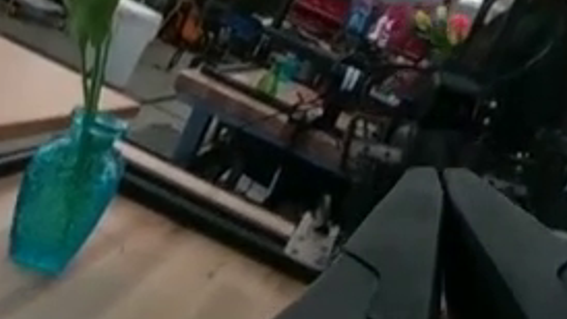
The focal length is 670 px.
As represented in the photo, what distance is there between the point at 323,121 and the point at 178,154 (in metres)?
0.403

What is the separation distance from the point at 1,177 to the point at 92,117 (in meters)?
0.192

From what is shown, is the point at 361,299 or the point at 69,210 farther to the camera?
the point at 69,210

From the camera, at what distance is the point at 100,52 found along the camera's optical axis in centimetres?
53.7

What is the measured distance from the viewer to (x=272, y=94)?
199.7cm

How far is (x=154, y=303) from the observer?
0.598 meters

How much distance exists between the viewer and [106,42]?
53.5 centimetres

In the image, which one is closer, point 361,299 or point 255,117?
point 361,299

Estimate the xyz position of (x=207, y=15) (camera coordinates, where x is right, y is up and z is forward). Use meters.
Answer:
(-0.614, 1.201, 5.634)

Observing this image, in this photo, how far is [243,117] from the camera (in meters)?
1.785

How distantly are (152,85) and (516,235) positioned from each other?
518.4 centimetres

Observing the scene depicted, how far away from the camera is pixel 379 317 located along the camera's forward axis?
0.062 metres

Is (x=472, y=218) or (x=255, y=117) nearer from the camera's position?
(x=472, y=218)

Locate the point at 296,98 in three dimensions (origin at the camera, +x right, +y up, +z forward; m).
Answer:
(0.046, 0.189, 2.070)

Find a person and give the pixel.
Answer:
(526,40)

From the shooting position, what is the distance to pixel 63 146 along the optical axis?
0.561 metres

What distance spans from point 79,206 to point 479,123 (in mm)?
367

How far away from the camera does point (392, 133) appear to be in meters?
0.640
